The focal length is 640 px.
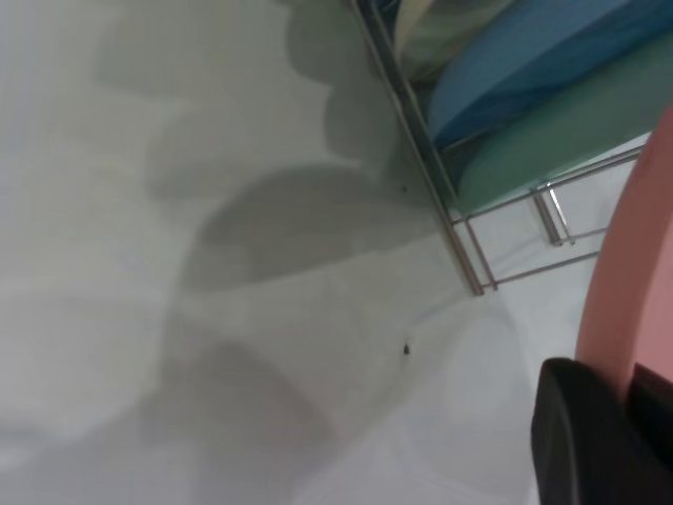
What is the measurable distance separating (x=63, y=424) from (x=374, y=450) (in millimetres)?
128

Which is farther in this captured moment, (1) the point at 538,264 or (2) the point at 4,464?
(1) the point at 538,264

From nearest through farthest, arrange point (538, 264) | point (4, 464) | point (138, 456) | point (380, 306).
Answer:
point (4, 464), point (138, 456), point (380, 306), point (538, 264)

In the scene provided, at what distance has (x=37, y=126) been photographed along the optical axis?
21.3cm

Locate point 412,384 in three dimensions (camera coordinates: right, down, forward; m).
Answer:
(0.032, 0.057, 0.296)

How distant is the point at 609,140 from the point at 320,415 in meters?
0.149

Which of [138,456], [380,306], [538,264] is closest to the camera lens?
[138,456]

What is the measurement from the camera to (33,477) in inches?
7.57

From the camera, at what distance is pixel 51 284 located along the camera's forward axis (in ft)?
0.675

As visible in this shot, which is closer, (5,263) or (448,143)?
(5,263)

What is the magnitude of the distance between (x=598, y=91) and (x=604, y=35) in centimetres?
1.8

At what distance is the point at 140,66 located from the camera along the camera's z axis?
240mm

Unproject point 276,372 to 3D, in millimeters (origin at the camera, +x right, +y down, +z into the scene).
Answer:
(-26, 44, 251)

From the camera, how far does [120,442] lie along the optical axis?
21.0 cm

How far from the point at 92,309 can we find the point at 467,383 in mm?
184

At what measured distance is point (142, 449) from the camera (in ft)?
0.701

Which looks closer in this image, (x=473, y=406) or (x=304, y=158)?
(x=304, y=158)

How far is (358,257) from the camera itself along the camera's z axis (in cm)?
29.0

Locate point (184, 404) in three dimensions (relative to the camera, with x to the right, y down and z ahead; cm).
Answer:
(-5.5, 5.0, 22.6)

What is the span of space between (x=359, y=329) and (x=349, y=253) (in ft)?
0.113

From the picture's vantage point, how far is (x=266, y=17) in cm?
28.3

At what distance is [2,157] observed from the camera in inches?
8.04

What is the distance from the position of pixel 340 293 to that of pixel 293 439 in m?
0.065
